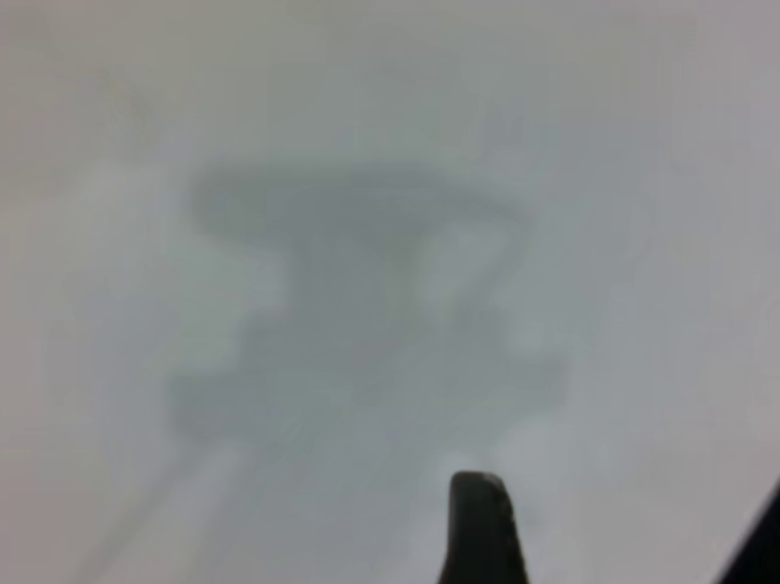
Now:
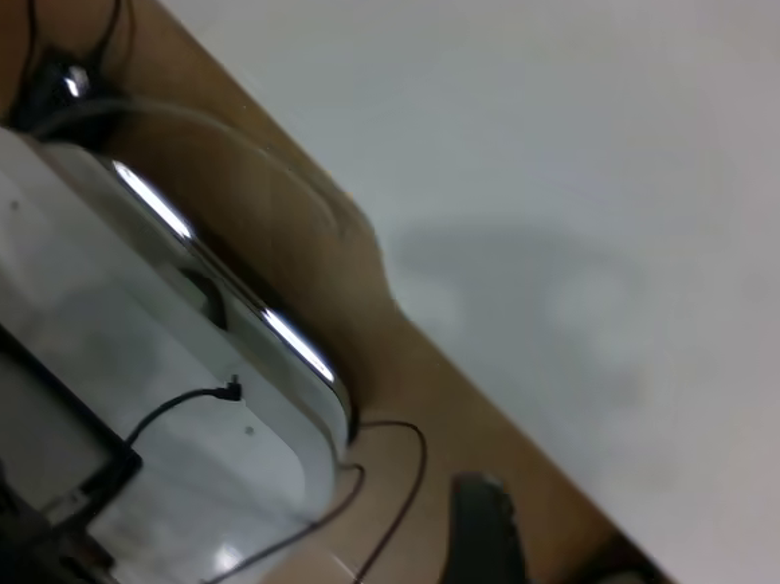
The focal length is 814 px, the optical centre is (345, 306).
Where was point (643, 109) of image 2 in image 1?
out of view
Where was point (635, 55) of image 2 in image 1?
out of view
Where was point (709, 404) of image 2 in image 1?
[135, 548]
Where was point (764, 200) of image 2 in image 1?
[142, 242]
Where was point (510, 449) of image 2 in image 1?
out of view
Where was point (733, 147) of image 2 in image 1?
[74, 169]
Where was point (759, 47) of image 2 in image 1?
[74, 10]
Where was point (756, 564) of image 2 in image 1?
out of view
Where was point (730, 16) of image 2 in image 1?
out of view
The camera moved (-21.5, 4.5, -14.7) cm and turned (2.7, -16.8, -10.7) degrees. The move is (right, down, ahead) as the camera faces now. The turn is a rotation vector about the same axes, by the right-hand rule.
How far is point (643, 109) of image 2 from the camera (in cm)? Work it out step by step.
Same point in image 1: out of view, so can't triangulate
Depth ≈ 46.2 cm
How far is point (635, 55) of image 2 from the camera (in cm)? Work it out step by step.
Same point in image 1: out of view, so can't triangulate
Depth ≈ 45.9 cm
